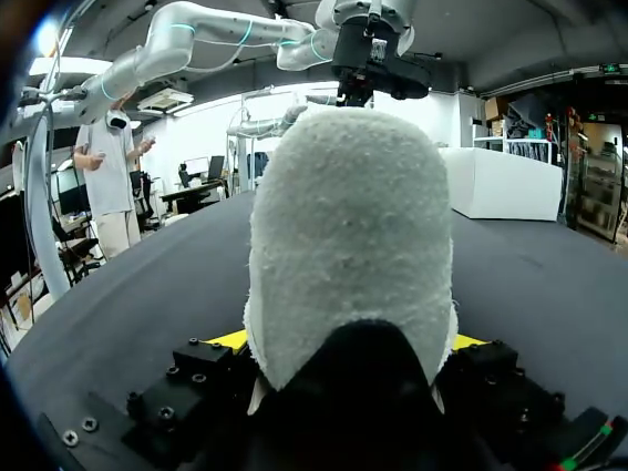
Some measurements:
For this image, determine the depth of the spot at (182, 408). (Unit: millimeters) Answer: 43 millimeters
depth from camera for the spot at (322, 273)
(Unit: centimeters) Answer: 6.1 centimeters
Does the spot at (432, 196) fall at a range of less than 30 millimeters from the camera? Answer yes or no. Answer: no
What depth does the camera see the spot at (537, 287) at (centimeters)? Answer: 14.5 centimeters
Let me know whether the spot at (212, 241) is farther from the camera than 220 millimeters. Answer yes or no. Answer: yes
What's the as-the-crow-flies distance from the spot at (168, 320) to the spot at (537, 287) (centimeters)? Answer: 34.2 centimeters
